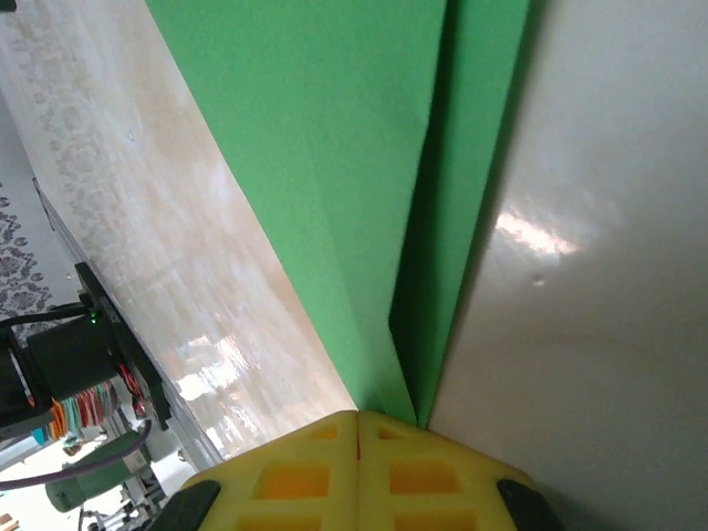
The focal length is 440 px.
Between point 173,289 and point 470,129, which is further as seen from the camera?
point 173,289

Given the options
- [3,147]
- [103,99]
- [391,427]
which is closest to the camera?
[391,427]

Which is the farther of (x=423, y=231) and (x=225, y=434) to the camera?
(x=225, y=434)

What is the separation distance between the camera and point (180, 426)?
0.333 m

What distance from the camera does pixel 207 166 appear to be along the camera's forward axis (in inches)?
4.48

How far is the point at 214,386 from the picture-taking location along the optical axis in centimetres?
19.9

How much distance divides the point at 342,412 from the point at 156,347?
235 millimetres

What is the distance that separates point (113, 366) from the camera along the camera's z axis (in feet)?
1.244

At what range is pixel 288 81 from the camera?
0.241ft

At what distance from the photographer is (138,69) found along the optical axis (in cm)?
12.7

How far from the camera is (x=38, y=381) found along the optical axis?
0.343m

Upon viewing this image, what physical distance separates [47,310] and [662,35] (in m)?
0.792

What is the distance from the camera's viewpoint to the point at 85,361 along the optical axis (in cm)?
36.3

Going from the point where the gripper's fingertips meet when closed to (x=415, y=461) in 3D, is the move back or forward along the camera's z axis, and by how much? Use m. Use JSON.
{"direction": "back", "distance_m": 0.022}

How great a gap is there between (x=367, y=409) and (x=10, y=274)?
697 millimetres

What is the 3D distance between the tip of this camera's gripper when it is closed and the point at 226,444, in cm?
15.7

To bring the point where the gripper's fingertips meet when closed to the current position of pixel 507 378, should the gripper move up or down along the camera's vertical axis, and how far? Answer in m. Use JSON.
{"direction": "up", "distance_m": 0.020}

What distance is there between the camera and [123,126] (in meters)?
0.160

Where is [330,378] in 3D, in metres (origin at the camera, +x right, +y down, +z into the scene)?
(-0.006, 0.026, 0.103)

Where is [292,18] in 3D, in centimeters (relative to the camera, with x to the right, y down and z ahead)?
(-0.9, -3.9, 6.6)

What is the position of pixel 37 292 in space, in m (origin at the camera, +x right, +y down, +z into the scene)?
(-0.465, 0.033, 0.631)

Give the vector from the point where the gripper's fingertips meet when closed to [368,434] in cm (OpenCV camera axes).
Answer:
(0.2, -0.5, -1.4)

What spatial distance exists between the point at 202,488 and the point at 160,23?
0.097 metres

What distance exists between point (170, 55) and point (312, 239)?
6.3cm

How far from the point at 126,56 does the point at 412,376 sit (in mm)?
128

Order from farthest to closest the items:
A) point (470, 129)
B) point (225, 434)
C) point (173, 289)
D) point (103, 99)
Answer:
1. point (225, 434)
2. point (173, 289)
3. point (103, 99)
4. point (470, 129)
